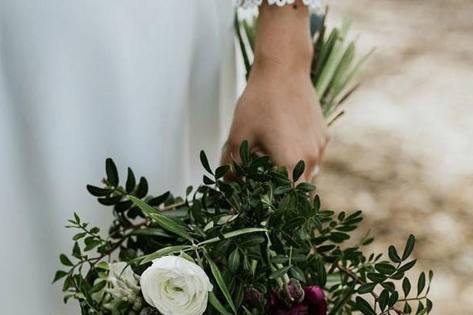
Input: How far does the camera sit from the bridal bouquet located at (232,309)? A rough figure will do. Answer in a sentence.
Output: Judging by eye, the bridal bouquet located at (232,309) is 870 millimetres from the camera.
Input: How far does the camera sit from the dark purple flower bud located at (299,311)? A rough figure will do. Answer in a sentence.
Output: Judging by eye, the dark purple flower bud located at (299,311) is 900 millimetres from the camera.
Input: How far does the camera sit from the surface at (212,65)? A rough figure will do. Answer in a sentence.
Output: Judging by eye, the surface at (212,65) is 1046 millimetres from the camera.
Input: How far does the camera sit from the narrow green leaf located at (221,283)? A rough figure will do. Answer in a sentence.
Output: Judging by eye, the narrow green leaf located at (221,283) is 862 millimetres from the camera.
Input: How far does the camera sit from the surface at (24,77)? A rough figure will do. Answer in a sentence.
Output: Judging by eye, the surface at (24,77) is 914 millimetres from the camera.
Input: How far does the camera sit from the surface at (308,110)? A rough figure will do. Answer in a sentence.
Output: Judging by eye, the surface at (308,110) is 1001 millimetres from the camera.
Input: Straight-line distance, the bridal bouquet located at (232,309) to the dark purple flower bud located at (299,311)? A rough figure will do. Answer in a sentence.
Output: The bridal bouquet located at (232,309) and the dark purple flower bud located at (299,311) are 58 millimetres apart.
